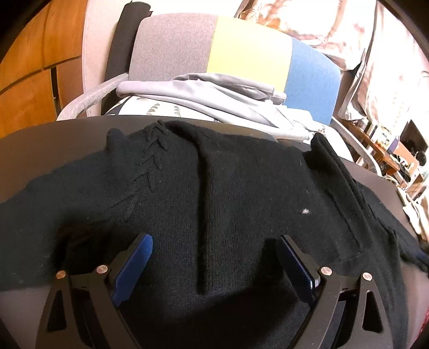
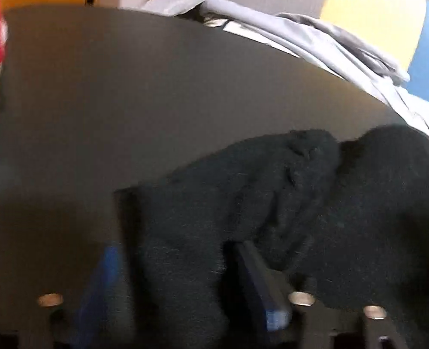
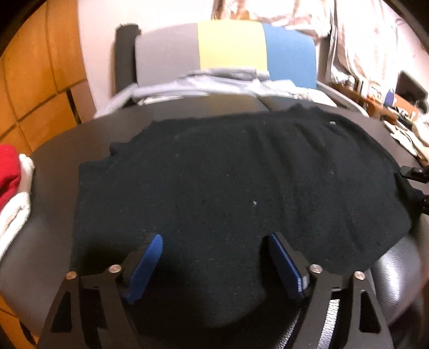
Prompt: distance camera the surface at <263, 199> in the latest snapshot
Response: ~12.4 centimeters.

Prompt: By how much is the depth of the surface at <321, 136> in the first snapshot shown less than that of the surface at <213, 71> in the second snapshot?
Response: 9.9 centimeters.

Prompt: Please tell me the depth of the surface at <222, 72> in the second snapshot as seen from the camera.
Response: ~30.5 centimeters.

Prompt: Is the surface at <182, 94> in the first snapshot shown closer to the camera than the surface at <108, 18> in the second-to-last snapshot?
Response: Nope.

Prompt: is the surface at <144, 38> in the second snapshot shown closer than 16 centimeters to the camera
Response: Nope.

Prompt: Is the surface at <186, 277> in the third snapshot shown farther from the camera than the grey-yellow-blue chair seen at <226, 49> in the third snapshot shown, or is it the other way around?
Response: The grey-yellow-blue chair seen at <226, 49> in the third snapshot shown.

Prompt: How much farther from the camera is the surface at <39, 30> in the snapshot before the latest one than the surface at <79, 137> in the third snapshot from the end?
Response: 12.0 centimeters.

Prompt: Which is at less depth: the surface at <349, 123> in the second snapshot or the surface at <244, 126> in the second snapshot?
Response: The surface at <244, 126> in the second snapshot.

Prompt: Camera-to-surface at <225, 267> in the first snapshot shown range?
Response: ~10.1 centimeters.

